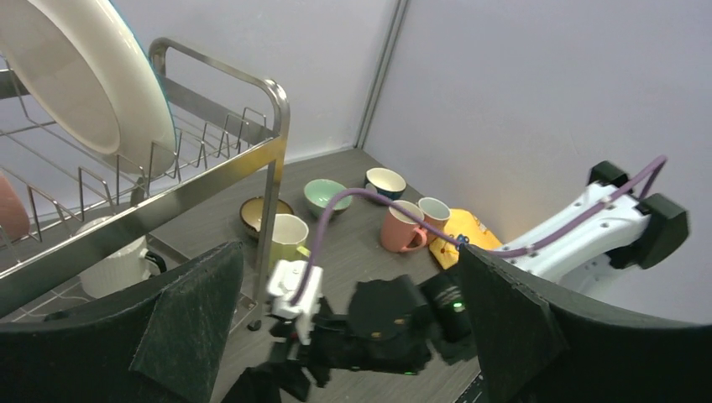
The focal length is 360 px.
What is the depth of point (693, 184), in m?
0.673
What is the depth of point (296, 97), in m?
0.961
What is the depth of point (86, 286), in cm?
52.3
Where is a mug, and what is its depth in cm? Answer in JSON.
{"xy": [122, 270], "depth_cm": 50.8}
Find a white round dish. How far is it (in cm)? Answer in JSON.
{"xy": [70, 48], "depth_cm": 26.8}
